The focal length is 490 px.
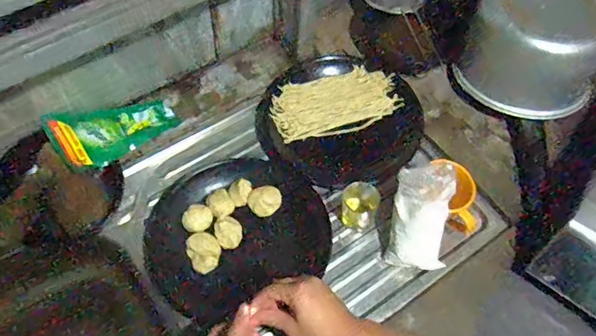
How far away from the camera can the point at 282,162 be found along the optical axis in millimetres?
756

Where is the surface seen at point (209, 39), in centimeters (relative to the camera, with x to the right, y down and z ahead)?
(-14.2, -20.6, 78.9)

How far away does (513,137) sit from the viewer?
795 mm

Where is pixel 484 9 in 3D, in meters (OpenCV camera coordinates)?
(0.294, -0.250, 0.776)

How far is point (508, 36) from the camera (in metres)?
0.760

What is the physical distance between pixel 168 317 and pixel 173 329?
0.017m

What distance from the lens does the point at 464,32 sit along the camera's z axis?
808mm

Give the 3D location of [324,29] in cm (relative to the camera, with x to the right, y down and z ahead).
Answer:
(4.7, -24.2, 85.9)

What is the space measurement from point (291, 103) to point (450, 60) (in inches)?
10.96

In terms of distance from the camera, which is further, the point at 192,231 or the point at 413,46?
the point at 413,46

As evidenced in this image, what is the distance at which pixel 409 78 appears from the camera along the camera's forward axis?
836 mm

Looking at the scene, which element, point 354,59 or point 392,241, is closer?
point 392,241

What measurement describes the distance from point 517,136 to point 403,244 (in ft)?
0.922

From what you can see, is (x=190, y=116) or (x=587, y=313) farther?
(x=190, y=116)

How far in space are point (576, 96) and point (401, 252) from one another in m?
0.341

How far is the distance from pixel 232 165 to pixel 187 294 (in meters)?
0.202

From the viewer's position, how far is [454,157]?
31.86 inches

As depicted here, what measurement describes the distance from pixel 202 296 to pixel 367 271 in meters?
0.233

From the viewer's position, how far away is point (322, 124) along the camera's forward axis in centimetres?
81.8

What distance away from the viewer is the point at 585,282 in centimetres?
66.8

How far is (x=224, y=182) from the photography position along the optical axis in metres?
0.739
